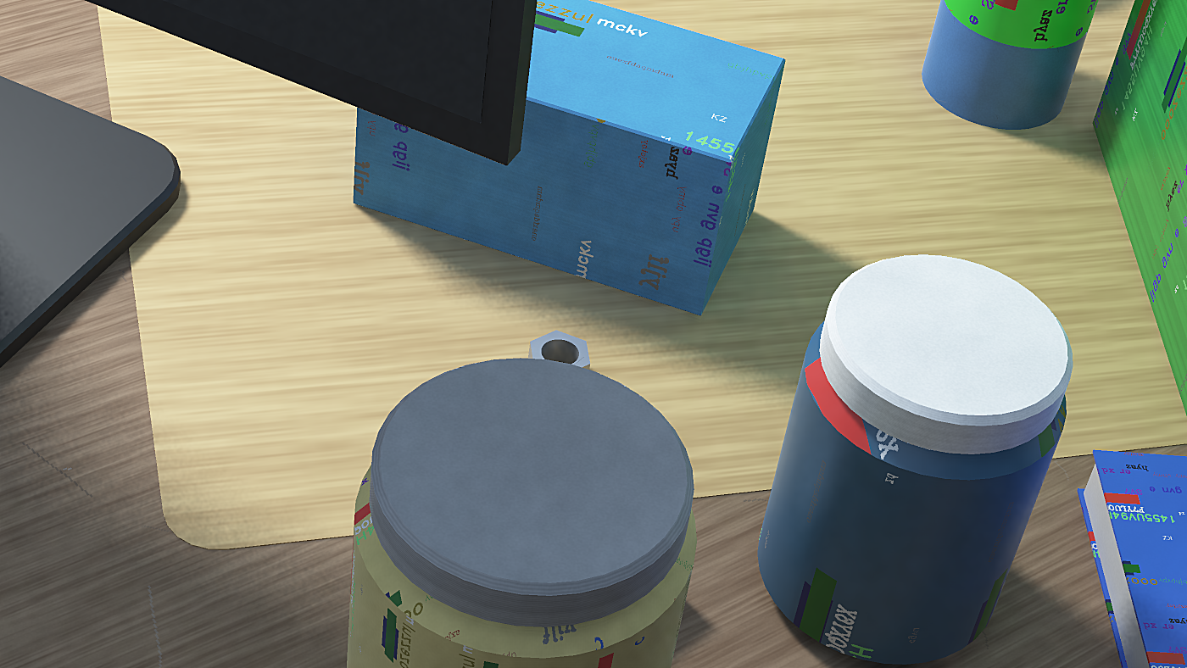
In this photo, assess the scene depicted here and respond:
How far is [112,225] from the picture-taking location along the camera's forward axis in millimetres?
717

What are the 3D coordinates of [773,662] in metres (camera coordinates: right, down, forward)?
(0.054, 0.099, 0.622)

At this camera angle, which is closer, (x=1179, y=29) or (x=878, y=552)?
(x=878, y=552)

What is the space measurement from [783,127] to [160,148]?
0.244 m

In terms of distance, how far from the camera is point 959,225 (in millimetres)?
787

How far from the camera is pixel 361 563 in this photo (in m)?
0.486

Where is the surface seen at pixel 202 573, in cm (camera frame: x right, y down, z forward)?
(-11.8, 7.2, 62.2)

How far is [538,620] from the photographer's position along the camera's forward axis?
0.465 meters

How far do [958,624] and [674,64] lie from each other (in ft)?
0.740

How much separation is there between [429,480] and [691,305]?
0.871ft

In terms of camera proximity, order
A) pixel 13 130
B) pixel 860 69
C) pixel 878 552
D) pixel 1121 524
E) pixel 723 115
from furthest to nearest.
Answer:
pixel 860 69 → pixel 13 130 → pixel 723 115 → pixel 1121 524 → pixel 878 552

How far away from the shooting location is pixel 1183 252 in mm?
735

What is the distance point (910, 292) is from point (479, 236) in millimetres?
205

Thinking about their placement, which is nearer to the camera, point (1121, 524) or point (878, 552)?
point (878, 552)

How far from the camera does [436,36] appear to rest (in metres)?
0.549

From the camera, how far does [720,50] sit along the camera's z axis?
0.731 meters

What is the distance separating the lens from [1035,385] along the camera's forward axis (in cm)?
56.6
